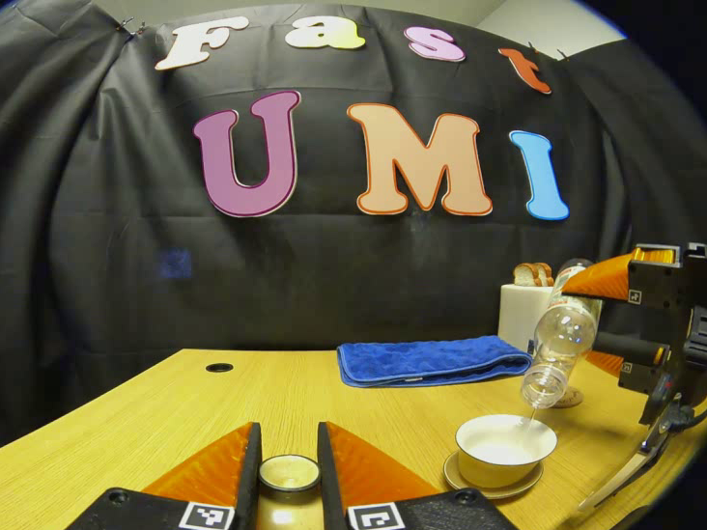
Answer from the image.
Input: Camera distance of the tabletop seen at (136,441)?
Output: 21.3 cm
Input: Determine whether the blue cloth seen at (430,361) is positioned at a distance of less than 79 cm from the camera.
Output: yep
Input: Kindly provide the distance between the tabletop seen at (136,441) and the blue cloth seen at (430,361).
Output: 47.0 cm
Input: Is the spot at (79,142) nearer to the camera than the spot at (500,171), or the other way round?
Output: the spot at (79,142)
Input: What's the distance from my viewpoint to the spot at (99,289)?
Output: 49.7 cm
